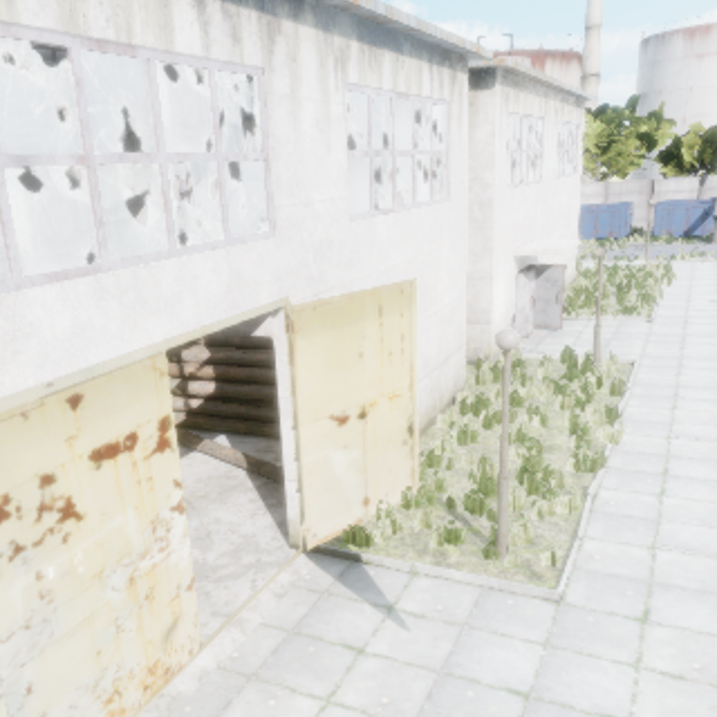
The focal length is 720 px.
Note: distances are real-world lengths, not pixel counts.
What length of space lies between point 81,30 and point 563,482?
34.4 feet

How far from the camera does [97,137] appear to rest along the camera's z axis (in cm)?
2168

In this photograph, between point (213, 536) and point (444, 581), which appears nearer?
point (444, 581)

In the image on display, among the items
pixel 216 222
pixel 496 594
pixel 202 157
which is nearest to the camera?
pixel 202 157

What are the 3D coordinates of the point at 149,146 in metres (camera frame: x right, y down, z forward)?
(-6.32, -6.23, 21.25)

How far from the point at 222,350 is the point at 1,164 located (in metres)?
11.5

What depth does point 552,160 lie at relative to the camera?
92.5ft

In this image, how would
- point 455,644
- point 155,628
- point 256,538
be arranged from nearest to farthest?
point 155,628 < point 455,644 < point 256,538

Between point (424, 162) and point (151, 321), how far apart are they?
1220 centimetres

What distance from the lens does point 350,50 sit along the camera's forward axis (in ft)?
38.2

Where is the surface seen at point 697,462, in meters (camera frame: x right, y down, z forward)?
(6.29, 2.03, 14.31)

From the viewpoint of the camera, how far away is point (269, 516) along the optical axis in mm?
12217

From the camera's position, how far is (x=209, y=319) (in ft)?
27.7

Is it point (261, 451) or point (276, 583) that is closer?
point (276, 583)

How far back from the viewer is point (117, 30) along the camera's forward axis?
6856mm

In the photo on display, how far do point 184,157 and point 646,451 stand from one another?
11057 mm

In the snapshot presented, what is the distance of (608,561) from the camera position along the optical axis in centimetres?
1080

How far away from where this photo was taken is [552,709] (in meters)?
7.77

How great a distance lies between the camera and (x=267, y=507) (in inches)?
495

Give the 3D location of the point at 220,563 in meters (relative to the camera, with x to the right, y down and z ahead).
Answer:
(-2.16, 3.18, 10.66)

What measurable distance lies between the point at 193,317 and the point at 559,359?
15.9 meters

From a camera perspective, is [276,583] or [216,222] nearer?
[276,583]

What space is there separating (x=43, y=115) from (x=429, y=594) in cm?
1984
